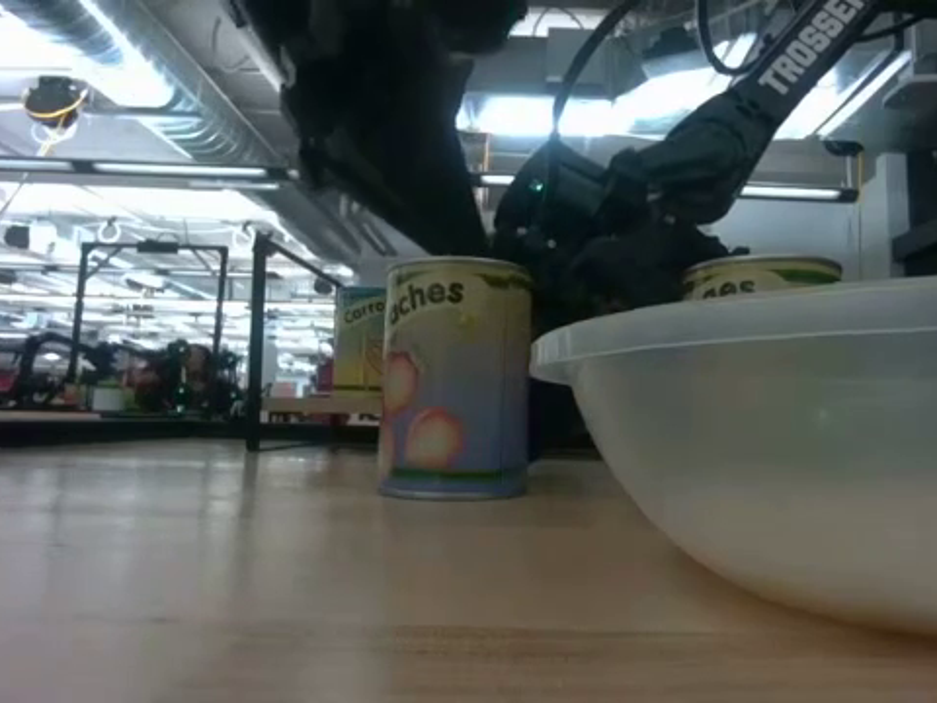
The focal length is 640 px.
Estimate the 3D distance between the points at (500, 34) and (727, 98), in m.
0.175
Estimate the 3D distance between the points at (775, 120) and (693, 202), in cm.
7.3
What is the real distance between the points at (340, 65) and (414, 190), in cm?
6.5
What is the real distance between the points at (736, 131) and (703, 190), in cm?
4.1
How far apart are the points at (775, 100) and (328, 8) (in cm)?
32.3
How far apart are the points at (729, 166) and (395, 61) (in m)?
0.243
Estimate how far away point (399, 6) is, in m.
0.176
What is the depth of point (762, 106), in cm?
40.9
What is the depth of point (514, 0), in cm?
26.4
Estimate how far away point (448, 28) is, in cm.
28.1
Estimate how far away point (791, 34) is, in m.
0.412
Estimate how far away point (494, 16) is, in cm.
28.0
